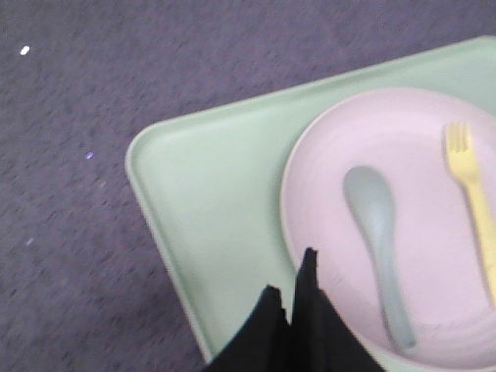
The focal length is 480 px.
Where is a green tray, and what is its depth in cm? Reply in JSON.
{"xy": [205, 169], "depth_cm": 35.2}
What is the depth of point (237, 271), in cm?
33.0
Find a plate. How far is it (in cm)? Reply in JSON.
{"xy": [388, 130], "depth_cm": 38.9}
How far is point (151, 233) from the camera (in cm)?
33.1
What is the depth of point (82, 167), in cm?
33.9
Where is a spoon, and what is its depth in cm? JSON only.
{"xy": [367, 188], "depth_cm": 35.5}
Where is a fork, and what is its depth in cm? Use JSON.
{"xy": [460, 152], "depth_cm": 39.6}
